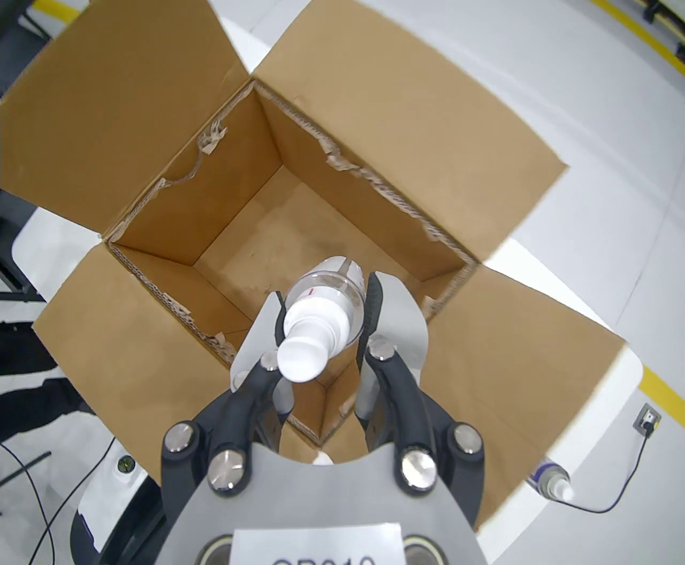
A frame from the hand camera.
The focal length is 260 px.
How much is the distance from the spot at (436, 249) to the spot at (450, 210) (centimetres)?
Around 4.5 centimeters

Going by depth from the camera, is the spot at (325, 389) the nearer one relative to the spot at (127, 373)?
No

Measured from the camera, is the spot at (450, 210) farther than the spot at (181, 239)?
No

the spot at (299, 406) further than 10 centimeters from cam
Yes

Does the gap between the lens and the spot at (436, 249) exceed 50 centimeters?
No

